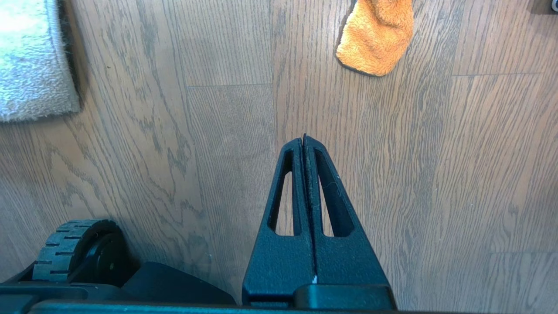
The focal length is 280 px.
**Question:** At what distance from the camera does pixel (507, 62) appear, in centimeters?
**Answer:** 38.7 centimeters.

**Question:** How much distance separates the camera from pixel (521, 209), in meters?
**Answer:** 0.470 meters.

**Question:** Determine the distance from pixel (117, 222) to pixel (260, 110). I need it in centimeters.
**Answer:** 32.8 centimeters.

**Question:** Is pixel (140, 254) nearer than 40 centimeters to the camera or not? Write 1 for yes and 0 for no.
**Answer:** 0

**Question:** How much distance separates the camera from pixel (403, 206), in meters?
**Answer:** 0.471 meters.

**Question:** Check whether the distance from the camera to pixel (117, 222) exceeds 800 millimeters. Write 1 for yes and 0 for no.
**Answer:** 0

